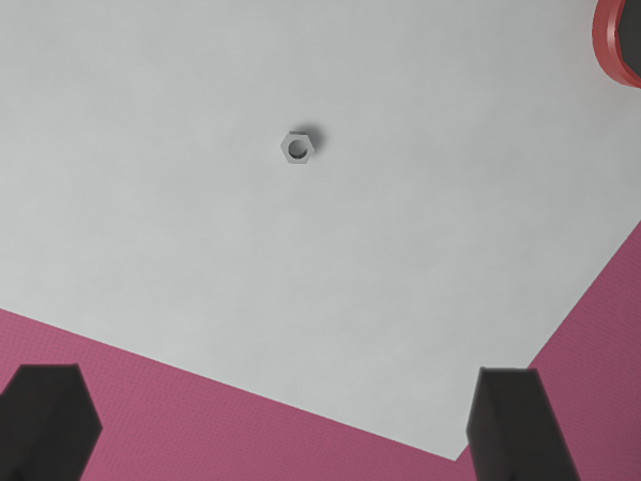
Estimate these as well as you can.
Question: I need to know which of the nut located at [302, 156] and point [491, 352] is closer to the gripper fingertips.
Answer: nut located at [302, 156]

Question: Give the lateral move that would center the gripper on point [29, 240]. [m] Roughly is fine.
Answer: left by 0.20

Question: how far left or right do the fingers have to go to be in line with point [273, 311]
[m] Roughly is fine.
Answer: left by 0.04

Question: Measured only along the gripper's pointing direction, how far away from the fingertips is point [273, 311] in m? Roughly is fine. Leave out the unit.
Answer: 0.25

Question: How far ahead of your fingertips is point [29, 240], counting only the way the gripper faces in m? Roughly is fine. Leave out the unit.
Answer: 0.23

